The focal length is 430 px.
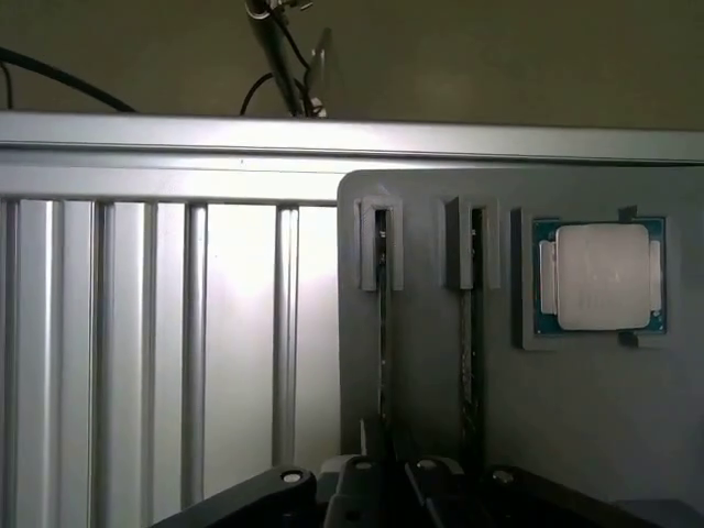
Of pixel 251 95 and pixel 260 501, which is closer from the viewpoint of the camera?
pixel 260 501

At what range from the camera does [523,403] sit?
0.18 meters

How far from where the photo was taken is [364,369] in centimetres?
18.0

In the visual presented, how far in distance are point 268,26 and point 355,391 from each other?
0.34 meters

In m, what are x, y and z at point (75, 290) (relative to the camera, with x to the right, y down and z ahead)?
(-0.120, 0.009, 0.187)

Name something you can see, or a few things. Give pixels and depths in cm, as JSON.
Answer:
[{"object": "ribbed aluminium table", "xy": [142, 351], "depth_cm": 18.8}]

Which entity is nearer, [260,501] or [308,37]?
[260,501]

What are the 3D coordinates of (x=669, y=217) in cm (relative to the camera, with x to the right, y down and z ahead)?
(12.8, -2.1, 17.2)

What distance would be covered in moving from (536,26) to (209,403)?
3.997 ft

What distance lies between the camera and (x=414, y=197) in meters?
0.18

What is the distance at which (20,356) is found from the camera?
0.611ft

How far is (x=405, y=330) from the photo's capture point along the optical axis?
0.18m

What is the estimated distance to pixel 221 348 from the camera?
0.19 m

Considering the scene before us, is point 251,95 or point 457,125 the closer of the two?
point 457,125

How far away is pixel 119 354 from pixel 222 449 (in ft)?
0.20

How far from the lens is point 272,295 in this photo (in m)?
0.19

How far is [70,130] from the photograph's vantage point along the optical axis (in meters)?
0.18

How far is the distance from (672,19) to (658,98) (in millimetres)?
202
